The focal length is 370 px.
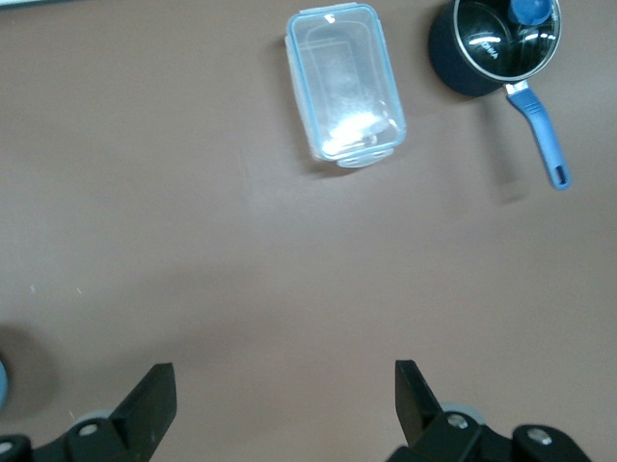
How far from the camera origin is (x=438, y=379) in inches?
24.02

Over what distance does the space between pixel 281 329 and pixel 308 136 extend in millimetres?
288

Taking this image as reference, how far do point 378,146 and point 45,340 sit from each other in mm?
534

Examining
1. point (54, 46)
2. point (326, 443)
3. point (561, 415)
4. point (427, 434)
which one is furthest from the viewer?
point (561, 415)

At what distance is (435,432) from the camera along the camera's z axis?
0.328 ft

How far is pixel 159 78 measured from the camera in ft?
1.72

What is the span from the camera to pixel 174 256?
21.14 inches

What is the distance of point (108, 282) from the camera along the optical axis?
0.52 m

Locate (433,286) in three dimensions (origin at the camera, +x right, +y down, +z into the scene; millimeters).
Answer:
(199, 88, 606)

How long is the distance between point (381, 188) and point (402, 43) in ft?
0.76

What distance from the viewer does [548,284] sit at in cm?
64.1

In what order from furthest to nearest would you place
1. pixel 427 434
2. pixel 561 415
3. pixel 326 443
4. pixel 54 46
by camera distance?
pixel 561 415, pixel 326 443, pixel 54 46, pixel 427 434

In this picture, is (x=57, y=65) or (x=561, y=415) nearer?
(x=57, y=65)

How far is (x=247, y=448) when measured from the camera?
56.2 centimetres

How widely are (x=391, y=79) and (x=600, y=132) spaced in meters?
0.41

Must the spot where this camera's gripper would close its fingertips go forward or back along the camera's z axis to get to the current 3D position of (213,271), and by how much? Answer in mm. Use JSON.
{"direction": "forward", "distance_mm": 383}

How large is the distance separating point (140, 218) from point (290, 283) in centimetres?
23.6

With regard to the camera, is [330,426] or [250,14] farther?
[330,426]

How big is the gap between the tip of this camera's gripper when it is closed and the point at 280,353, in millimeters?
423

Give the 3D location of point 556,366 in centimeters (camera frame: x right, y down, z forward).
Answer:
(43.1, 23.5, 64.8)

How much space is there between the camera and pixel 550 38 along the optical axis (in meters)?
0.53

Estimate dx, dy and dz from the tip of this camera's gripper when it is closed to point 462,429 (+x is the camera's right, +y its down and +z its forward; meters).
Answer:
(0.051, -0.007, -0.065)

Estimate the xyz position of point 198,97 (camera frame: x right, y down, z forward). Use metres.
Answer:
(-0.162, -0.194, 0.535)

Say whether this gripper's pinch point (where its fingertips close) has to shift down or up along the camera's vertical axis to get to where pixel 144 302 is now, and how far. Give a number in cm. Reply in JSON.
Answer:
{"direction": "down", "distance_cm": 4.1}

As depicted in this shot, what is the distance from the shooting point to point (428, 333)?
0.61 m

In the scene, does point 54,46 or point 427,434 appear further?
point 54,46

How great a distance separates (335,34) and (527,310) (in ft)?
1.78
